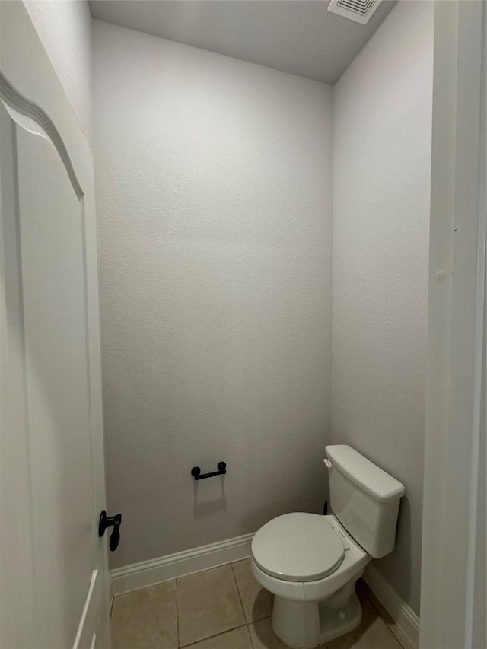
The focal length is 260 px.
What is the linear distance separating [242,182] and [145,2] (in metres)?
0.77

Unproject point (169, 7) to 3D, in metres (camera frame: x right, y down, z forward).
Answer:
(-0.31, -1.33, 1.08)

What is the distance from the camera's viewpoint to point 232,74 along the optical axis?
1.31 metres

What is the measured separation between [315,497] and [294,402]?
63cm

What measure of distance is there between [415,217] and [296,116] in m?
0.91

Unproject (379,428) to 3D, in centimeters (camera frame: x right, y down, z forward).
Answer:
(65, 50, 122)

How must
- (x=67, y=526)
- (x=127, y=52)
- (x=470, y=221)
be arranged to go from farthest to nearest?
(x=127, y=52) → (x=67, y=526) → (x=470, y=221)

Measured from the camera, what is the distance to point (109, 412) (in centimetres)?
123

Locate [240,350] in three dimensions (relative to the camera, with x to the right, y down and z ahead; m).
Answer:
(-0.01, 0.14, 1.40)

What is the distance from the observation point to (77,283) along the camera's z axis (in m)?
0.63

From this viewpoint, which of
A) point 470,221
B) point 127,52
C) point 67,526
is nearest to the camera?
point 470,221

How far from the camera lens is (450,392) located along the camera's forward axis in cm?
33

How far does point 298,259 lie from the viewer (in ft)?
4.83

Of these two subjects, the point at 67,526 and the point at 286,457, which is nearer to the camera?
the point at 67,526

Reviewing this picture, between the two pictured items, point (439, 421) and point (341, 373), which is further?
point (341, 373)

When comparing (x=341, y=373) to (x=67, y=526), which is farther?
(x=341, y=373)

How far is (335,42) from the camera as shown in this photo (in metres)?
1.23

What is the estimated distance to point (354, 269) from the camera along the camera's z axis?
137 centimetres

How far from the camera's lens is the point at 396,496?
3.49ft

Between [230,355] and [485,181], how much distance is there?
1.19m

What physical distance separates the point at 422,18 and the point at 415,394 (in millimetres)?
1462

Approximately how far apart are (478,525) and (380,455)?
1.04m

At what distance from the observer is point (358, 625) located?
44.9 inches
